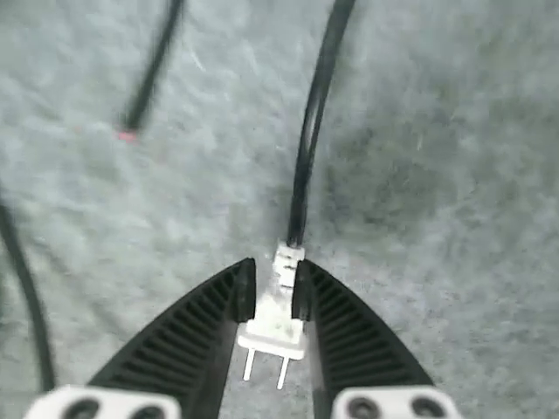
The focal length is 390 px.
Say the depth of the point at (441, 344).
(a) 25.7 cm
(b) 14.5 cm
b
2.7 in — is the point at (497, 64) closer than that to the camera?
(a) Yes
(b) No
b
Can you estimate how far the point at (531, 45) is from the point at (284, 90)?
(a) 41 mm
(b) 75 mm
b
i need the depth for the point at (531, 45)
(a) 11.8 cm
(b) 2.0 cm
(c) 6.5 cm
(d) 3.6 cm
a
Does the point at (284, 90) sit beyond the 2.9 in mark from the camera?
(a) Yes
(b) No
a
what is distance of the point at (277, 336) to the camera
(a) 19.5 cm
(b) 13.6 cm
b
